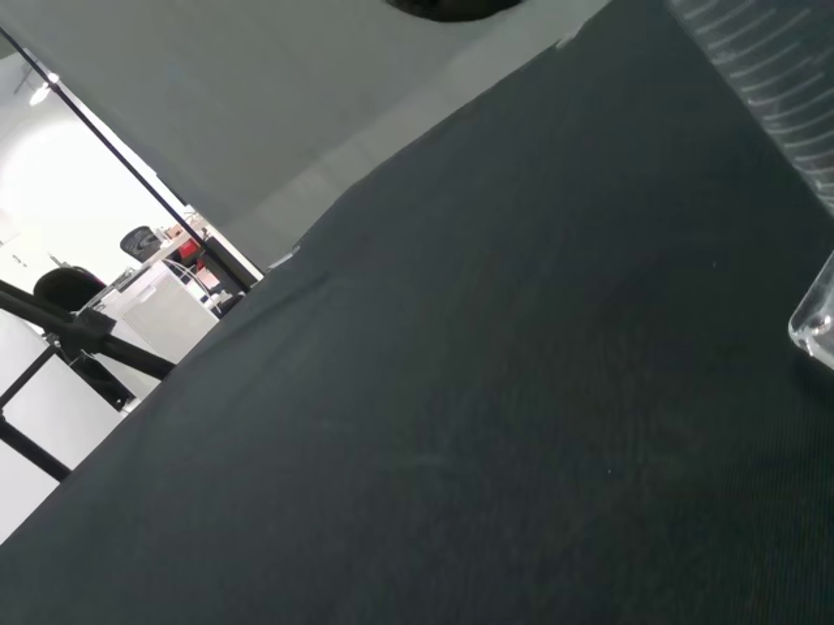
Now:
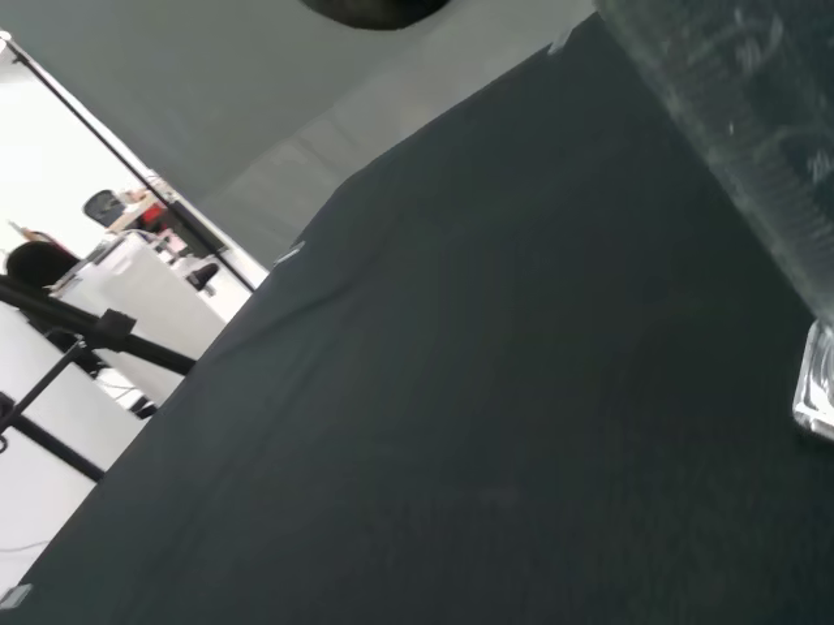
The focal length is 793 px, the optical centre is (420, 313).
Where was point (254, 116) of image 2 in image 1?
[279, 142]
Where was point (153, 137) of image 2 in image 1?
[178, 162]
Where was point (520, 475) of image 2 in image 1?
[459, 440]
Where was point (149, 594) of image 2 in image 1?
[64, 595]
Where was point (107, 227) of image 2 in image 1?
[143, 262]
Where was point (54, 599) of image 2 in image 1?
out of view
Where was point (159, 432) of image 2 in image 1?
[125, 433]
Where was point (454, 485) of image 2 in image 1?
[387, 457]
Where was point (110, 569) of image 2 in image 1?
[39, 571]
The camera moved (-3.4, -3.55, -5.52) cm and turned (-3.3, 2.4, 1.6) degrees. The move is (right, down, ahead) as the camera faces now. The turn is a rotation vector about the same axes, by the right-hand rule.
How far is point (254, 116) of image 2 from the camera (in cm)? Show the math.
In image 1: (279, 142)
Lens distortion: small
With the camera's turn undone = (279, 142) rotated by (3.3, -2.4, -1.6) degrees = (237, 96)
Parallax in y = 96 - 116 = -20 px
Pixels from centre = 96 - 313 = -217 px
Depth = (focal length * move down - pixels from centre * move ahead) / parallax = (793 * (-3.55) - (-217) * (-5.52)) / (-20) = (-2815.15 - 1197.84) / (-20) = -4012.99 / (-20) = 200.6 cm
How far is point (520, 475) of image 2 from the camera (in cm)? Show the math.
In image 1: (459, 440)
Lens distortion: small
With the camera's turn undone = (459, 440) rotated by (3.3, -2.4, -1.6) degrees = (428, 393)
Parallax in x = 428 - 520 = -92 px
Pixels from centre = 428 - 420 = 8 px
Depth = (focal length * move right - pixels from centre * move ahead) / parallax = (793 * (-3.4) - 8 * (-5.52)) / (-92) = (-2696.2 - (-44.16)) / (-92) = -2652.04 / (-92) = 28.8 cm
